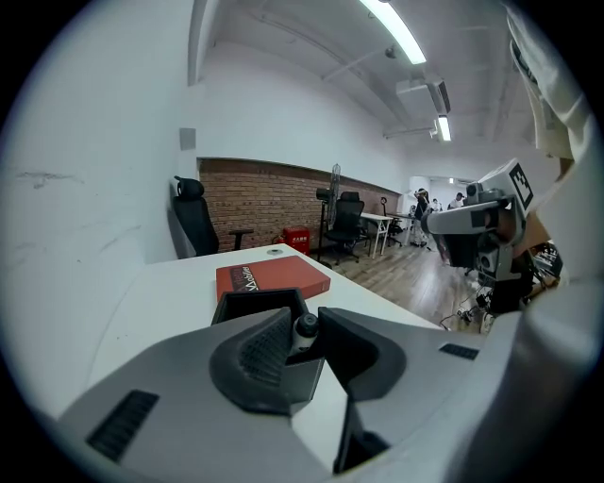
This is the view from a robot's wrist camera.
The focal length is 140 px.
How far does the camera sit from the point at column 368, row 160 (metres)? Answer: It's roughly 2.58 metres from the lens.
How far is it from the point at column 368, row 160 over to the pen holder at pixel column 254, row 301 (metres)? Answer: approx 3.30 metres
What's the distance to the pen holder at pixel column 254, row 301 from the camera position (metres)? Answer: The camera is 0.15 metres from the pen holder at pixel column 254, row 301.
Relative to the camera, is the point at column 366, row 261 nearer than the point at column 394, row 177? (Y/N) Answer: Y
